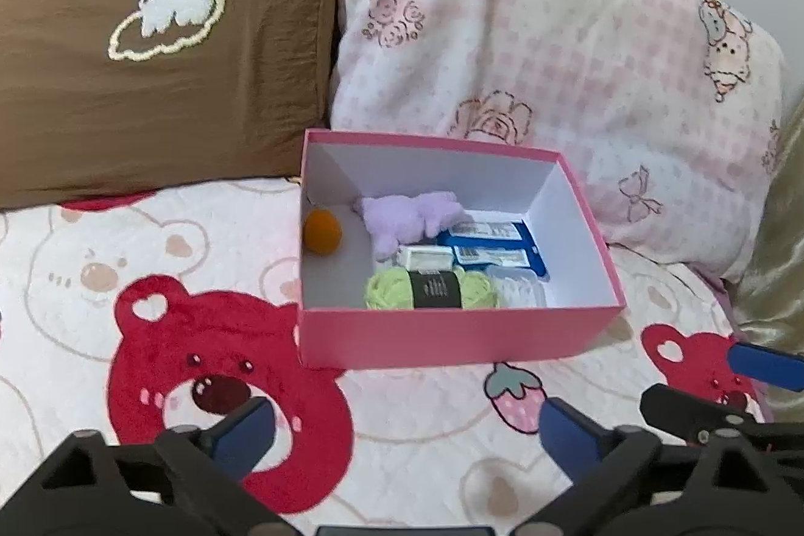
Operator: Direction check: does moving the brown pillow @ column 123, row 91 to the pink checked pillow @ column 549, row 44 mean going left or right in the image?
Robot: right
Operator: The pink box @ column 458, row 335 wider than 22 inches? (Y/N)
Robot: N.
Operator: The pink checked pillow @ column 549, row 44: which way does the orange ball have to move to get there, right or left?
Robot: right
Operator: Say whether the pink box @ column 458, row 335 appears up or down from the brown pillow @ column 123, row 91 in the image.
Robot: down
